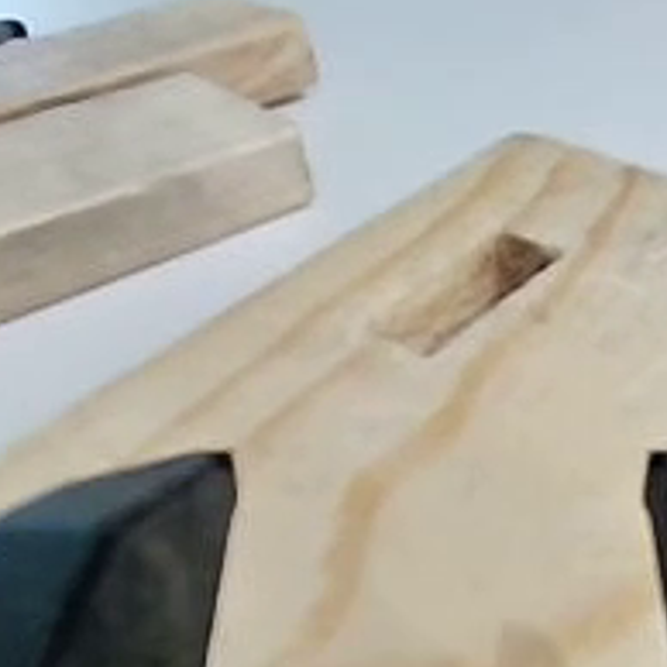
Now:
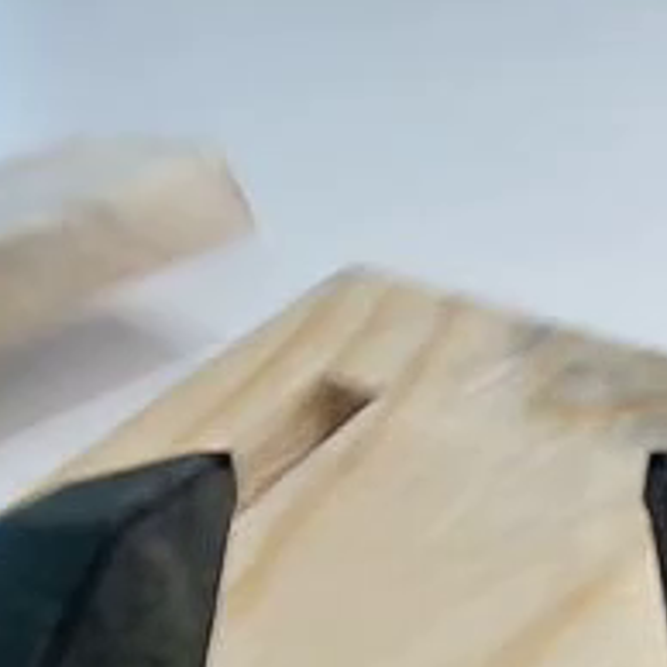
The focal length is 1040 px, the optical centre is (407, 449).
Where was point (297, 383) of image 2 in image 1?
[477, 238]
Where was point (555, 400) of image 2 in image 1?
out of view
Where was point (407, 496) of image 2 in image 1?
[600, 356]
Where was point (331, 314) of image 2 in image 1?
[507, 176]
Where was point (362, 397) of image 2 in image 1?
[545, 256]
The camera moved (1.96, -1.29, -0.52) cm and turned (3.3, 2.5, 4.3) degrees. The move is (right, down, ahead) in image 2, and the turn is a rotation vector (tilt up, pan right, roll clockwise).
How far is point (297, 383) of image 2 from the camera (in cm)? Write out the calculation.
Same point in image 1: (477, 238)
Lens distortion: small
With the camera's turn undone = (477, 238) rotated by (-3.3, -2.5, -4.3) degrees = (417, 297)
Shift in x = 417 − 297 = 120 px
Pixels from centre = 417 − 407 = 10 px
Depth = (focal length × move right − pixels from centre × move ahead) / shift = (1040 × 1.96 − 10 × (-0.52)) / 120 = (2038.4 − (-5.2)) / 120 = 2043.6 / 120 = 17.0 cm
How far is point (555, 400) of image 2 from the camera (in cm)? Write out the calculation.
Same point in image 1: out of view, so can't triangulate
Depth ≈ 16.9 cm
